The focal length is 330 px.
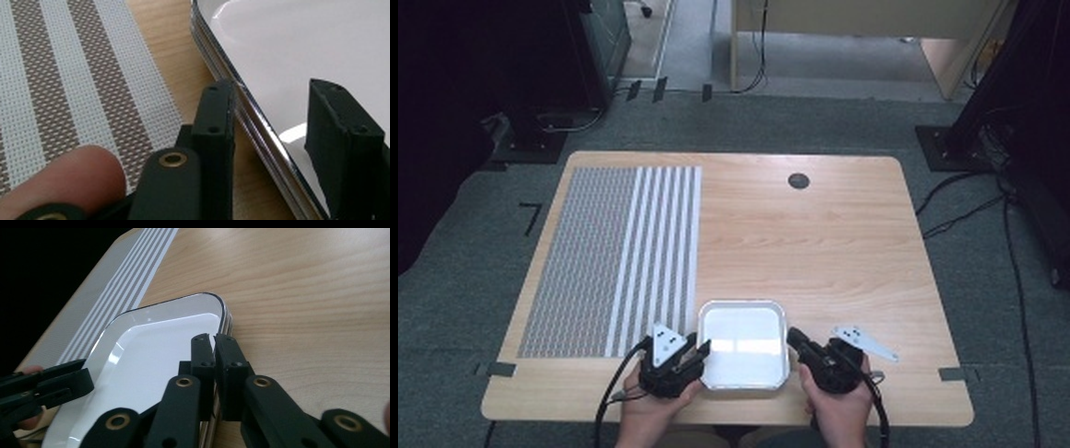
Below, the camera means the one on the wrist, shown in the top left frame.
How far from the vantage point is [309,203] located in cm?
7.9

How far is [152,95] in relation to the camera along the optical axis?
13.8 centimetres

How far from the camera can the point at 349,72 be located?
0.139 metres

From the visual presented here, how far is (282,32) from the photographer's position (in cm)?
14.9

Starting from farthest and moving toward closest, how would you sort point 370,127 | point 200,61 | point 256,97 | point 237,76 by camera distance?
1. point 200,61
2. point 256,97
3. point 237,76
4. point 370,127

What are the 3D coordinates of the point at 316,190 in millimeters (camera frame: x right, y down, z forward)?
(39, 26, 103)

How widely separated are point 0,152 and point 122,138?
0.039 metres

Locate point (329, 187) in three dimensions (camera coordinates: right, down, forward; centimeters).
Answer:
(3.2, 1.9, 7.7)

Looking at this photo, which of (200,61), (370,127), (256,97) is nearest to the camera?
(370,127)

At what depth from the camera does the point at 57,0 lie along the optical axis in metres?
0.163

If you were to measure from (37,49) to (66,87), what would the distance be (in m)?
0.024

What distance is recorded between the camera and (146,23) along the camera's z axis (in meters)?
0.160

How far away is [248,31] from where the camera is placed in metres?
0.147

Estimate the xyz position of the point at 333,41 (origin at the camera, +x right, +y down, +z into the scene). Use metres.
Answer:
(0.067, -0.032, 0.150)

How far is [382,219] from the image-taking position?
0.064 meters

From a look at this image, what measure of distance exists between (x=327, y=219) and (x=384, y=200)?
0.052ft

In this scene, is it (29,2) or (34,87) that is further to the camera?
(29,2)

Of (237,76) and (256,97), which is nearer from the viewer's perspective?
(237,76)

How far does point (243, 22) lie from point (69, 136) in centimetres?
8.7

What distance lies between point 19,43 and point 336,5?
0.150 metres

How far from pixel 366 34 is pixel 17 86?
0.156 m

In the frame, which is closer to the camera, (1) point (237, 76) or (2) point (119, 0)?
(1) point (237, 76)

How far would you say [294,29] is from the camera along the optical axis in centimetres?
15.1
